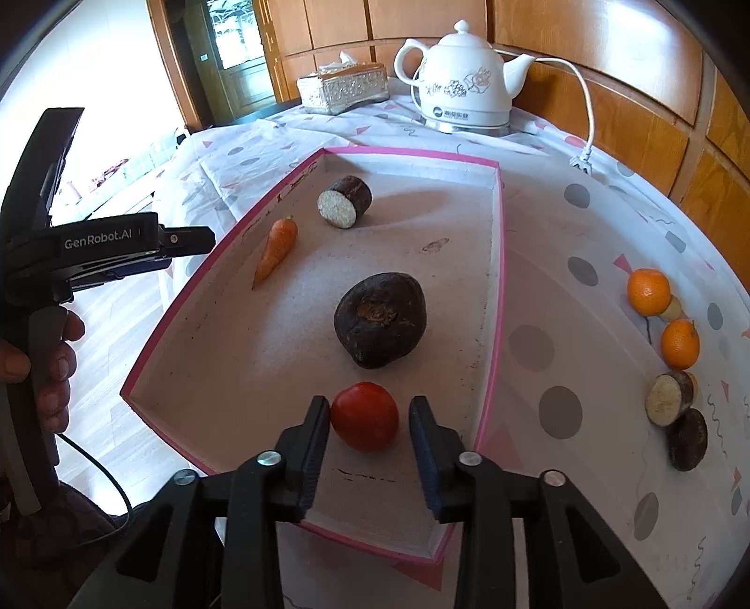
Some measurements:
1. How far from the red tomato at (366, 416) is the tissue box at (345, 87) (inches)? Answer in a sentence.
From the tissue box at (345, 87) to the red tomato at (366, 416) it is 24.1 in.
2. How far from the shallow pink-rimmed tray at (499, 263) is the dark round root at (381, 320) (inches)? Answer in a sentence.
From the dark round root at (381, 320) to the shallow pink-rimmed tray at (499, 263) it is 3.0 in.
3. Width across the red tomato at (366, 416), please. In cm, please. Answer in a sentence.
The red tomato at (366, 416) is approximately 2.7 cm in width.
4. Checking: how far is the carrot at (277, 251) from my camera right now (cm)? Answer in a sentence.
From the lens, the carrot at (277, 251) is about 19.6 cm away.
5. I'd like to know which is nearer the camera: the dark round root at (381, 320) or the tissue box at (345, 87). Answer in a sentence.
For the dark round root at (381, 320) versus the tissue box at (345, 87), closer to the camera is the dark round root.
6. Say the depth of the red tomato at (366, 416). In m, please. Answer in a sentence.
The range from the camera to the red tomato at (366, 416) is 0.109 m.
